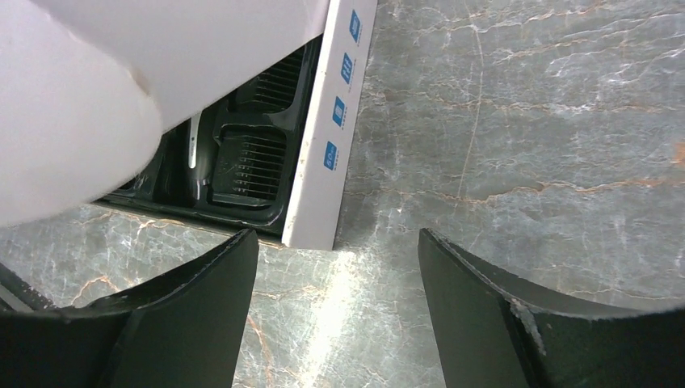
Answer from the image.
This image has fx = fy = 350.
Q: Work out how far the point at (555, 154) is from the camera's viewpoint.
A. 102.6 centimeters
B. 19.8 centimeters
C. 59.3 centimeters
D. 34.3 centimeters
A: B. 19.8 centimeters
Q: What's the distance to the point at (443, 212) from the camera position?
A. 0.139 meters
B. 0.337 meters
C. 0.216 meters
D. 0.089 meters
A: C. 0.216 meters
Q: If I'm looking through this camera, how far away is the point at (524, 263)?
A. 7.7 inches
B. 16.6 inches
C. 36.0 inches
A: A. 7.7 inches
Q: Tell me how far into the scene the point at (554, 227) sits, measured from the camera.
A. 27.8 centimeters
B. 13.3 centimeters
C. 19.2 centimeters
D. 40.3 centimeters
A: C. 19.2 centimeters
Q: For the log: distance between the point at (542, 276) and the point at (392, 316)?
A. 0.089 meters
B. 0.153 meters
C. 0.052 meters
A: A. 0.089 meters
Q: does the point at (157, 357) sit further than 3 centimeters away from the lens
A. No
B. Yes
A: B. Yes
